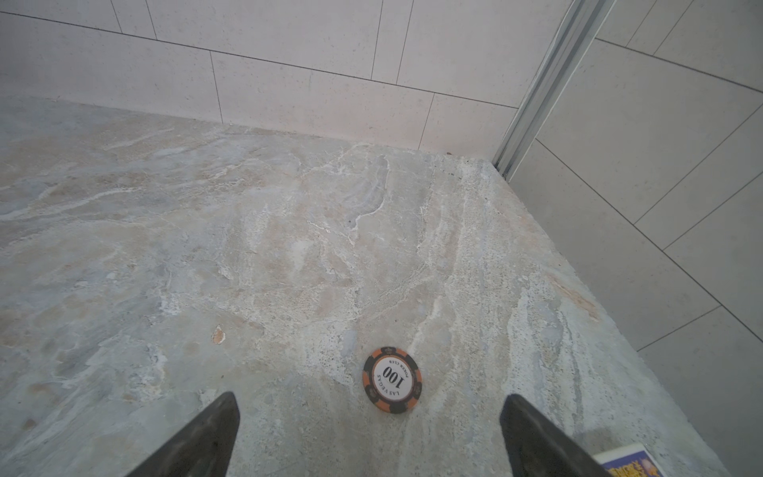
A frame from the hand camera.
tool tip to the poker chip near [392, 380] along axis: 6.1 cm.
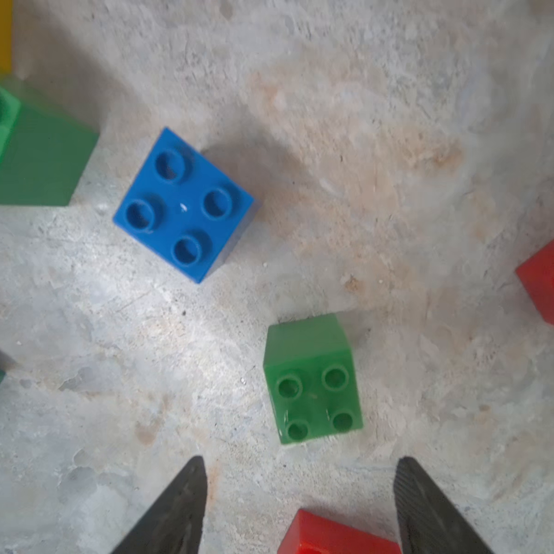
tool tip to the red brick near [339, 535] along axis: 3.1 cm.
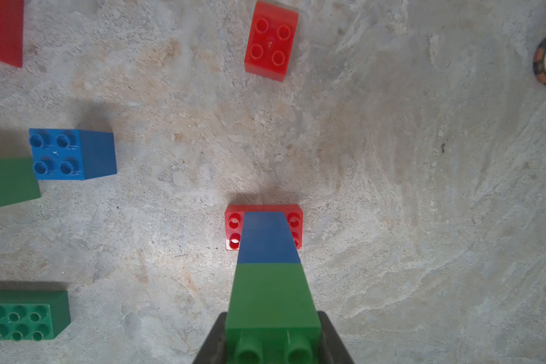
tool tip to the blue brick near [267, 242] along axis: 4.1 cm.
